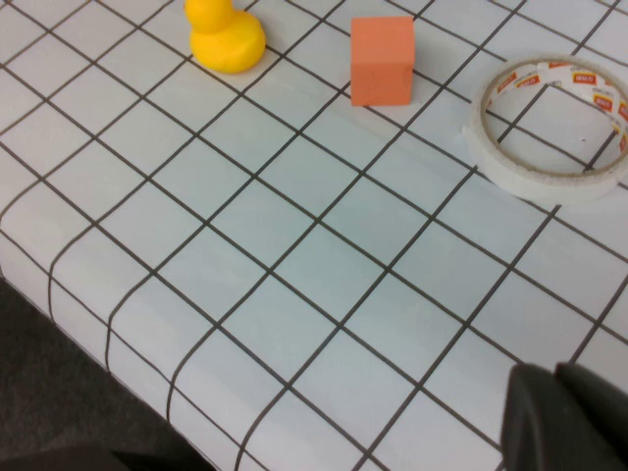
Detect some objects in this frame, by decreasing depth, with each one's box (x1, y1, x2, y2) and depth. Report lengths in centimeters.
- yellow rubber duck: [183, 0, 266, 74]; 36.6 cm
- white tape roll: [463, 55, 628, 204]; 34.7 cm
- orange cube: [351, 17, 415, 106]; 33.5 cm

